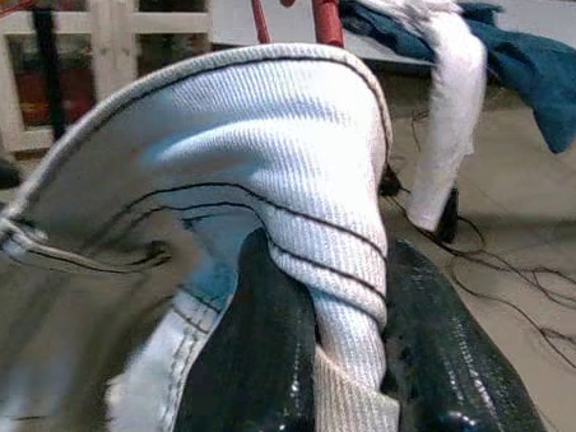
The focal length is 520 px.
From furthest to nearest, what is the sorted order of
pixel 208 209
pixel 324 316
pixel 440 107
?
pixel 440 107, pixel 208 209, pixel 324 316

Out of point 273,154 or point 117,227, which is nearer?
point 273,154

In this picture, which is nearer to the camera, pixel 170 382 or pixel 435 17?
pixel 170 382

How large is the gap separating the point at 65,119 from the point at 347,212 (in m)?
0.79

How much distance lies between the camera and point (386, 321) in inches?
2.71

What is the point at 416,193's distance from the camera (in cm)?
87.4

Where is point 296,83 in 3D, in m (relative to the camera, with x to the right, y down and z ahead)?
(0.001, -0.020, 0.077)

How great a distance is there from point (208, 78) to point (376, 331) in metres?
0.05

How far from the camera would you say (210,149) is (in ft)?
0.28

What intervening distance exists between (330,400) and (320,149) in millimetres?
33

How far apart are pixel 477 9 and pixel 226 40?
1.579 feet

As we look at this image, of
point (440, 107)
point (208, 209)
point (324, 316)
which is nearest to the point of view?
point (324, 316)

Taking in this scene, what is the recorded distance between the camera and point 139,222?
0.11 metres

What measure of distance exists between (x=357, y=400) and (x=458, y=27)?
84.1 centimetres

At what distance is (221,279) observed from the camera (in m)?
0.11

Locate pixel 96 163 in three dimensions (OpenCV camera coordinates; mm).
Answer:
(-37, -10, 101)

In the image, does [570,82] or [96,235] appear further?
[570,82]

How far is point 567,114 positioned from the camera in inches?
31.26

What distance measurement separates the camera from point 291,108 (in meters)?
0.08

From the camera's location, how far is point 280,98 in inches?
3.05

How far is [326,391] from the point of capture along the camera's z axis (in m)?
0.06

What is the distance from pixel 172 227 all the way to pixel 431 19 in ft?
2.65

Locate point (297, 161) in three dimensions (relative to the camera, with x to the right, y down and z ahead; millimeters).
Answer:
(1, -8, 72)
